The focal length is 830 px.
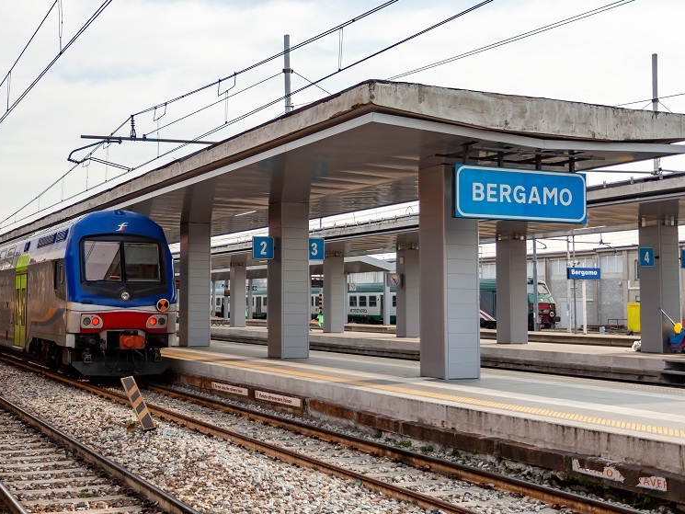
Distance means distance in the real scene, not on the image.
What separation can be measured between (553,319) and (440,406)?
138 ft

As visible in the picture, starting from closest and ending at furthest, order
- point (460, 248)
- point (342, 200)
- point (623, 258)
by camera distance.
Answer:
point (460, 248) → point (342, 200) → point (623, 258)

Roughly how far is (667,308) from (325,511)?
18.3 meters

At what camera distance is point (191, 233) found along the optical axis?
84.3 feet

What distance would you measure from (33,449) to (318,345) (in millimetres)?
21717

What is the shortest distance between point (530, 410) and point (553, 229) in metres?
19.1

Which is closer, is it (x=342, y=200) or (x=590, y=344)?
(x=342, y=200)

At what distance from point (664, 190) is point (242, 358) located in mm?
11053

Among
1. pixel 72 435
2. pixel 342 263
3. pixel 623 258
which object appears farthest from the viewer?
pixel 623 258

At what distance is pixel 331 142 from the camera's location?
13.8 m

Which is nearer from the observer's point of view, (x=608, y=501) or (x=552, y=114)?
(x=608, y=501)

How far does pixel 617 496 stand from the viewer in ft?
27.4

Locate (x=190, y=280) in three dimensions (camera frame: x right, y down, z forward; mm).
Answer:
(-4678, 737, 25752)

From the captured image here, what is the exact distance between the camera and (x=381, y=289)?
181ft

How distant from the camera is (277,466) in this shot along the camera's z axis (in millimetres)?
9769

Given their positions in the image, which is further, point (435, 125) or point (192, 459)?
point (435, 125)

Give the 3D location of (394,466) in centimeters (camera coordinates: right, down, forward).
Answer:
(63, 251, 995)

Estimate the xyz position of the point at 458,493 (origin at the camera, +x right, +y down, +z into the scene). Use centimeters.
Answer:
(118, 241, 847)

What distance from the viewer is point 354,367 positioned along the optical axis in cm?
1848

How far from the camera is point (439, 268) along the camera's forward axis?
14.9m

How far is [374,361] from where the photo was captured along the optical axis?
20.8 m

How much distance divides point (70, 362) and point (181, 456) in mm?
8428

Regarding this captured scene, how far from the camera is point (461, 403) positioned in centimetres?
1127
